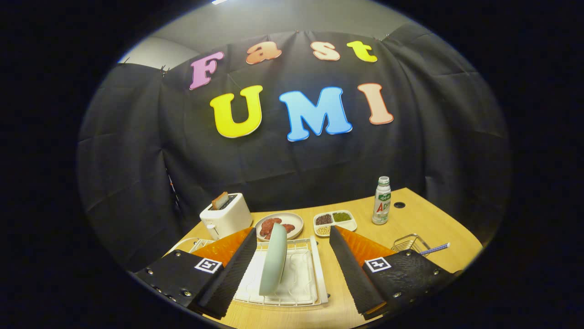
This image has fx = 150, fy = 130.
Q: Find the distance between the point at (289, 83) and the camera.
A: 71.2 cm
Q: distance from camera to the point at (398, 79)?
A: 65.5 cm
Q: The point at (297, 282) vs the point at (322, 121): is the first one farther from the camera? Yes or no?
A: No
Q: Is the point at (395, 235) further away from the camera than the point at (260, 72)? Yes or no?
A: No
Q: Give the depth of the point at (415, 211) relative to the camera.
A: 44.0 cm
Q: need distance the point at (260, 72) to the point at (297, 282)
A: 110.1 cm
Q: How far is the point at (322, 121) to the point at (289, 83)?
A: 32.4 cm
